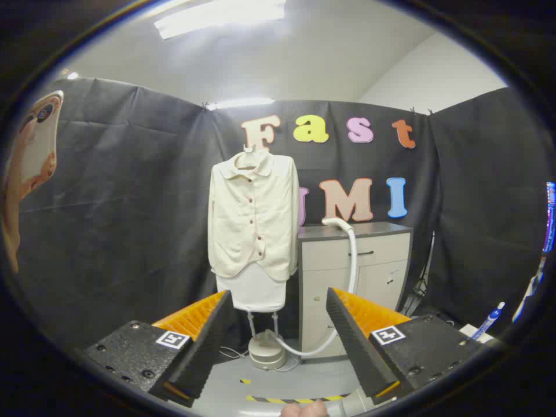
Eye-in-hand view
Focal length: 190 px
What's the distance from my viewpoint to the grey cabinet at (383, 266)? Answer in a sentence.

Seen from the camera, the grey cabinet at (383, 266) lies at a depth of 735 millimeters.

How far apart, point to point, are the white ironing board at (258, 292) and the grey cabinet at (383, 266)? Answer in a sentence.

distance from the white ironing board at (258, 292) to the grey cabinet at (383, 266) is roughly 591 millimeters

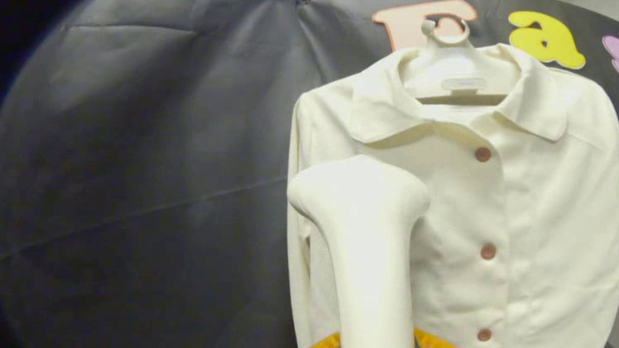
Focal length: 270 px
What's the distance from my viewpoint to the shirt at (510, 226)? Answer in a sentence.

Seen from the camera, the shirt at (510, 226) lies at a depth of 198 millimeters.

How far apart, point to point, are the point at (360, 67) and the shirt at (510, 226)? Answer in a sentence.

distance from the point at (360, 67) to the shirt at (510, 226) is roughly 589 millimeters

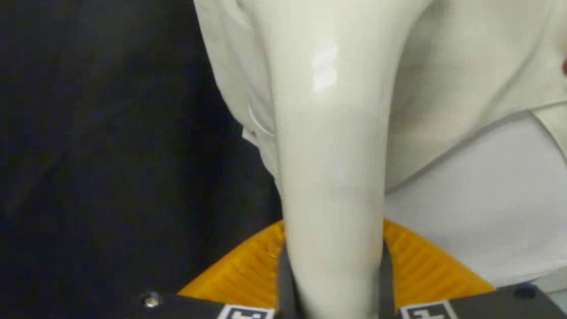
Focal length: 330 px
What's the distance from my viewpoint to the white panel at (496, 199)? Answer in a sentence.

Seen from the camera, the white panel at (496, 199) lies at a depth of 248 millimeters.

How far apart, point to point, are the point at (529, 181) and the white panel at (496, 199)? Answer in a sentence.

distance from the point at (529, 181) to the white panel at (496, 199) is roughly 37 millimeters

